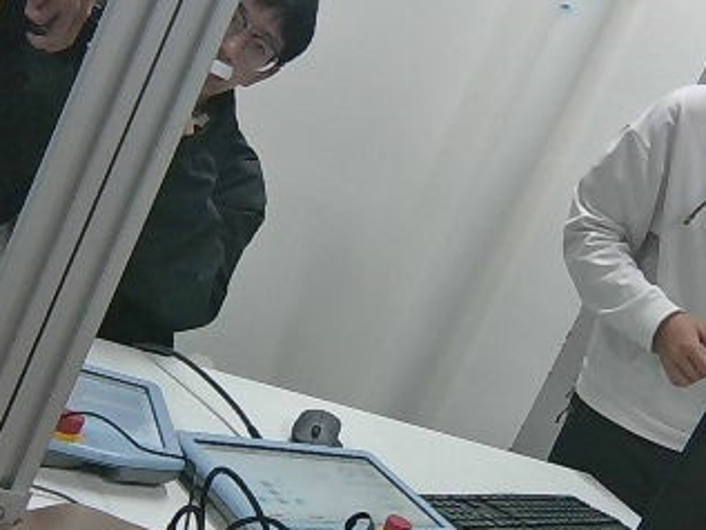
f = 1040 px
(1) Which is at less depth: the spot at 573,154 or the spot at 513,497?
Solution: The spot at 513,497 is the nearer one.
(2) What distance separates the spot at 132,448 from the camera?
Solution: Around 3.3 feet.
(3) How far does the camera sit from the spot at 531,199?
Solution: It's about 9.0 feet away.
